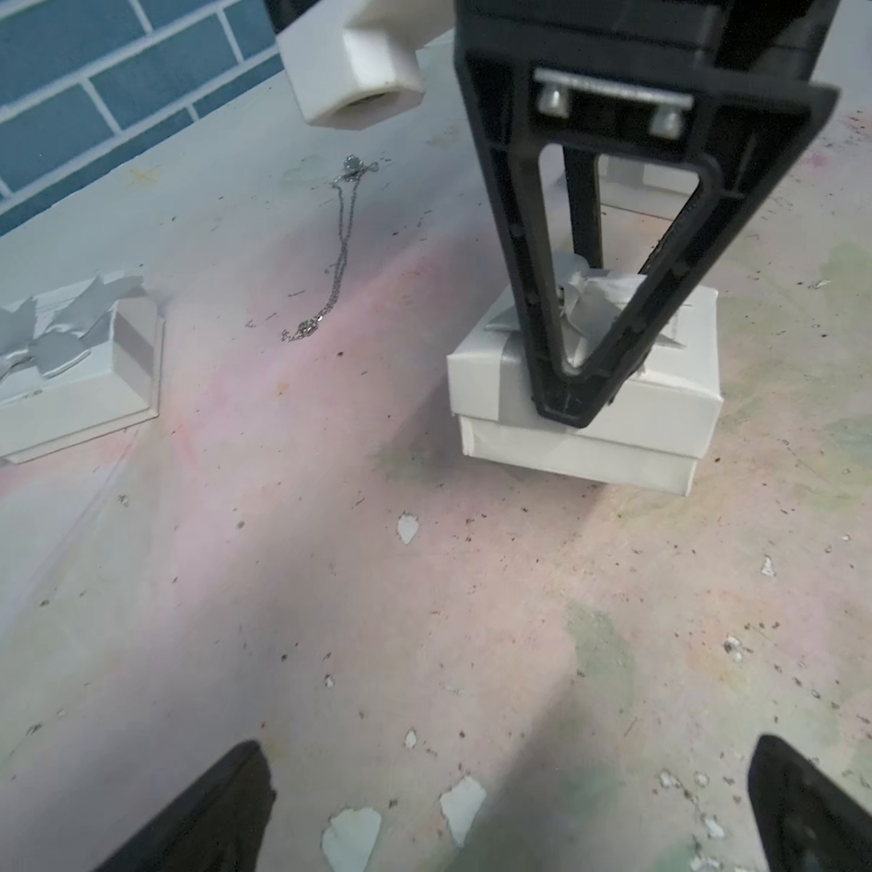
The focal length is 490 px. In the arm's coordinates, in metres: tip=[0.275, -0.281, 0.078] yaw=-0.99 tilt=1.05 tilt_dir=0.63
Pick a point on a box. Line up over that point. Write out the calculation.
Box: at (30, 416)
Spot straight below the gripper: (526, 768)
Gap right in the picture ≈ -0.217 m
Gap up in the picture ≈ 0.128 m
Picture right, in the arm's axes = (cos(yaw), sin(yaw)) = (cos(-0.99), sin(-0.99)) = (0.549, -0.836)
Picture up, in the arm's axes = (-sin(yaw), cos(yaw)) = (0.836, 0.549)
Move = gap right * picture right + gap up * picture up = -0.217 * (0.549, -0.836) + 0.128 * (0.836, 0.549) = (-0.012, 0.252) m
New position = tip + move = (0.275, -0.281) + (-0.012, 0.252) = (0.263, -0.029) m
Length of the move = sqrt((-0.012)^2 + 0.252^2) = 0.252 m
Lined up before moving (within 0.02 m)? 0.252 >= 0.02, so no
